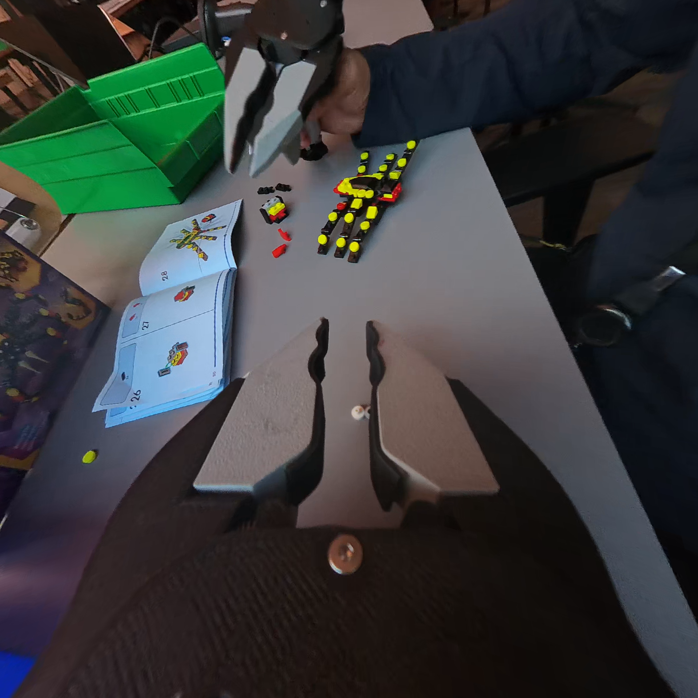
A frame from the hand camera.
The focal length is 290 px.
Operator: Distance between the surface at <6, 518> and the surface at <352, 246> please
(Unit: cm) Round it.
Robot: 32
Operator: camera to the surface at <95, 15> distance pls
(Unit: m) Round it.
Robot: 2.36
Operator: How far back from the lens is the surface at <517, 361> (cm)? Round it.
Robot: 17
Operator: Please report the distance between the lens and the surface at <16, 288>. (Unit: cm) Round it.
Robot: 22
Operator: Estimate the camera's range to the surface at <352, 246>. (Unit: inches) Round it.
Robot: 10
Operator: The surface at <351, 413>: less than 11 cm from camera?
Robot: no
